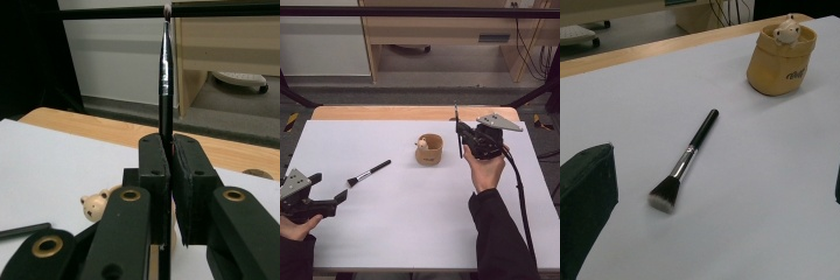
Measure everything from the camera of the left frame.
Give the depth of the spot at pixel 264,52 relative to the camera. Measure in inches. 49 in
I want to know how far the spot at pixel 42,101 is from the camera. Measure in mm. 1535 mm
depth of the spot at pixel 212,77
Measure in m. 2.09 m
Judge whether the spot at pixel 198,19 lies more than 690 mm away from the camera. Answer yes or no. yes
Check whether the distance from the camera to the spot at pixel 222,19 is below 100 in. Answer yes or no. yes
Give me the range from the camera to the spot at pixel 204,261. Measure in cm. 27 cm
